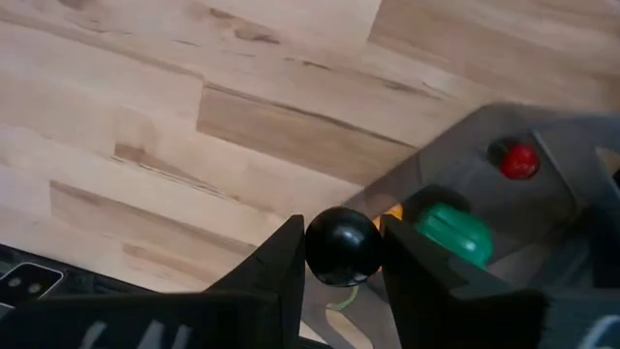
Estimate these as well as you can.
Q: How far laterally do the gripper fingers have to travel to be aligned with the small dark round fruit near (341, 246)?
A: 3 mm to the left.
